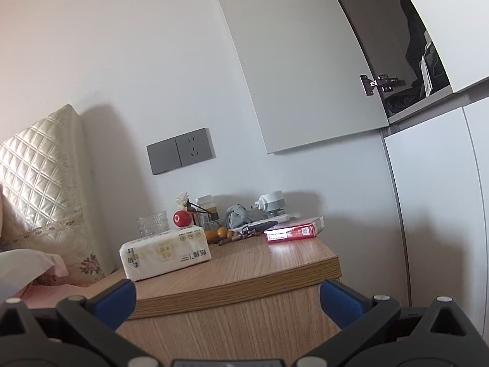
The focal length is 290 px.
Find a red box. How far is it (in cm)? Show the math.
Location: (297, 230)
Edges: (265, 235), (323, 225)
Apparent size = sqrt((323 - 265)**2 + (235 - 225)**2) = 59 px
True size ~ 9.3 cm
Distance = focal length * true size / apparent size = 290 * 9.3 / 59 = 45.7 cm
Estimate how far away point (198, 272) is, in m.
0.38
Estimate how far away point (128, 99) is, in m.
0.76
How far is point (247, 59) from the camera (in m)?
0.69
